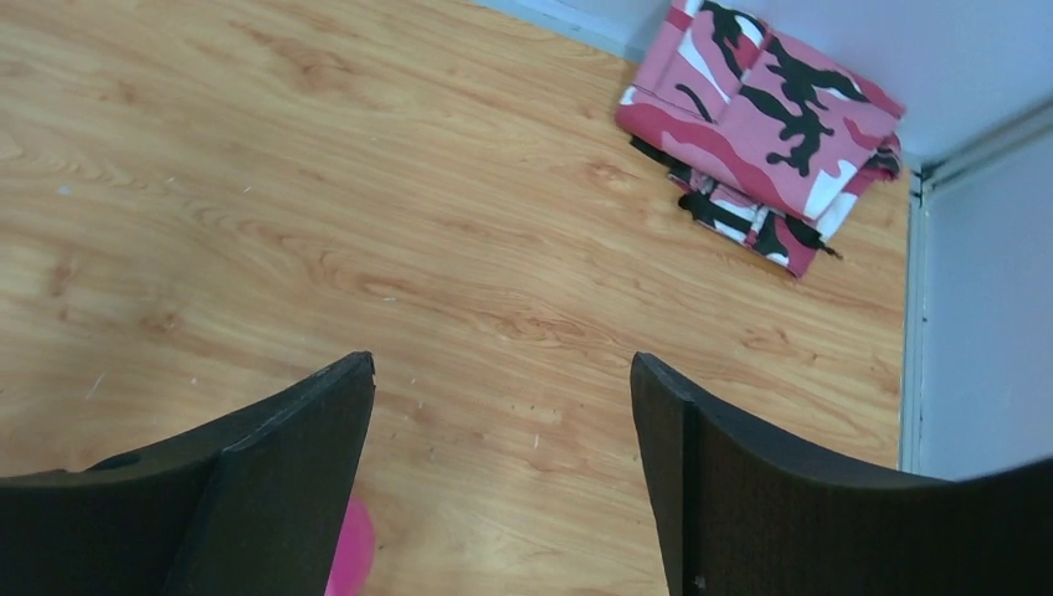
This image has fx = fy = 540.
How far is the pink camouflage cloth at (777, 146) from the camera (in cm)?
55.1
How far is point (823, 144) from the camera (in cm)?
51.2
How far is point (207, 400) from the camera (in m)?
0.426
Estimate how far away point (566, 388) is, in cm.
48.3
